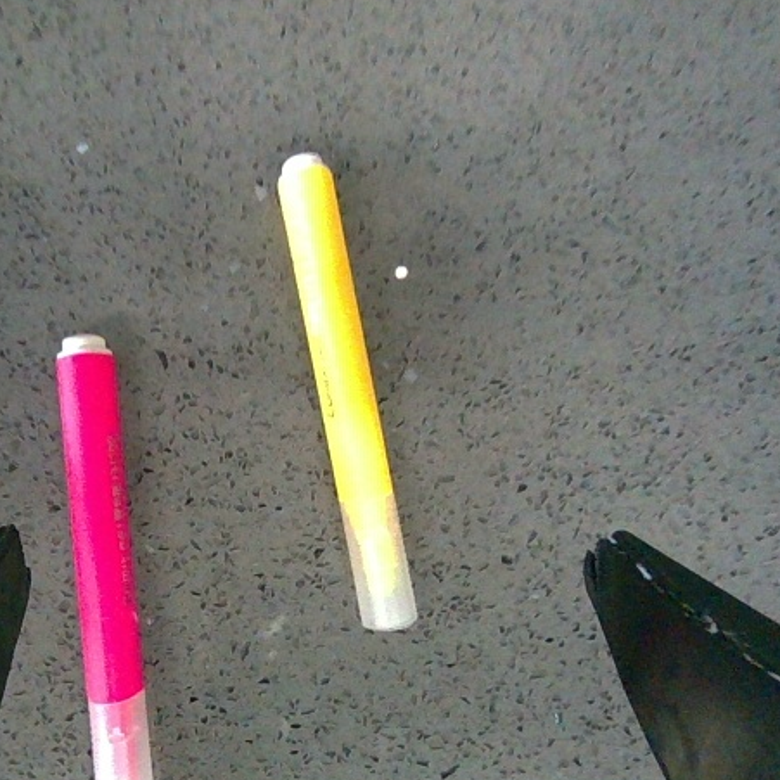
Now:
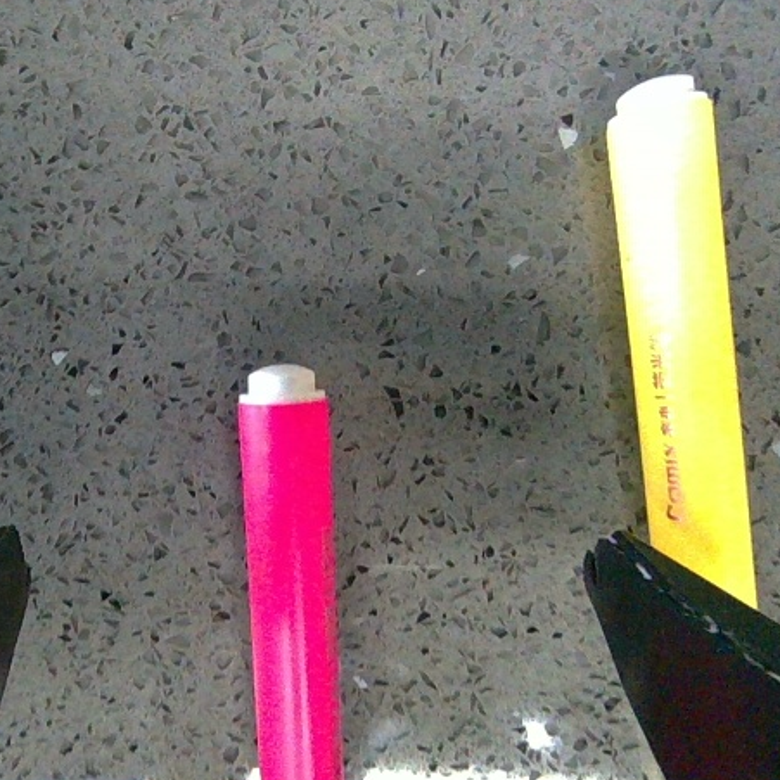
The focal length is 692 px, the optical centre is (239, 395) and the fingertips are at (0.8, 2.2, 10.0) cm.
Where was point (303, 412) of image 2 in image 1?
[97, 360]
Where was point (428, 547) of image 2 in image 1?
[189, 453]
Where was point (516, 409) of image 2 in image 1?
[240, 360]
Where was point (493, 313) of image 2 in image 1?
[221, 301]
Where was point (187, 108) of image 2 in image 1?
[25, 183]
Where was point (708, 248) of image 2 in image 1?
[335, 256]
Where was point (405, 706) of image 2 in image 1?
[181, 563]
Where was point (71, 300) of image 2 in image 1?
out of view
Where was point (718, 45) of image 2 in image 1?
[346, 137]
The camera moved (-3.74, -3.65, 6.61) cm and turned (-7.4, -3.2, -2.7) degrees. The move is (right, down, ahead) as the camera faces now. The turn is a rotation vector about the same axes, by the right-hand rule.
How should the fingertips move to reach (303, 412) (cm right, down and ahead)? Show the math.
In image 1: (97, 360)
Lens distortion: small
With the camera's turn undone = (97, 360) rotated by (7.4, 3.2, 2.7) degrees = (139, 264)
Shift in x = 139 - 303 = -164 px
Pixels from centre = 139 - 239 = -100 px
Depth = (focal length * move right - pixels from centre * move ahead) / shift = (692 * (-3.74) - (-100) * 6.61) / (-164) = (-2588.08 - (-661)) / (-164) = -1927.08 / (-164) = 11.8 cm
Right of the camera = (x - centre x) * depth / focal length = (303 - 239) * 11.8 / 692 = 1.1 cm
Down from the camera = (y - centre y) * depth / focal length = (412 - 395) * 11.8 / 692 = 0.3 cm
Offset = (right, down, depth) - fingertips = (1.1, 0.3, 11.8) - (0.8, 2.2, 10.0) = (0.3, -1.9, 1.8) cm
Is that point where the fingertips would close? no
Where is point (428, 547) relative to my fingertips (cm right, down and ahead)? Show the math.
In image 1: (189, 453)
Lens distortion: small
With the camera's turn undone = (189, 453) rotated by (7.4, 3.2, 2.7) degrees = (227, 362)
Shift in x = 227 - 428 = -201 px
Pixels from centre = 227 - 239 = -12 px
Depth = (focal length * move right - pixels from centre * move ahead) / shift = (692 * (-3.74) - (-12) * 6.61) / (-201) = (-2588.08 - (-79.32)) / (-201) = -2508.76 / (-201) = 12.5 cm
Right of the camera = (x - centre x) * depth / focal length = (428 - 239) * 12.5 / 692 = 3.4 cm
Down from the camera = (y - centre y) * depth / focal length = (547 - 395) * 12.5 / 692 = 2.7 cm
Offset = (right, down, depth) - fingertips = (3.4, 2.7, 12.5) - (0.8, 2.2, 10.0) = (2.6, 0.5, 2.5) cm
Is that point where the fingertips would close? no
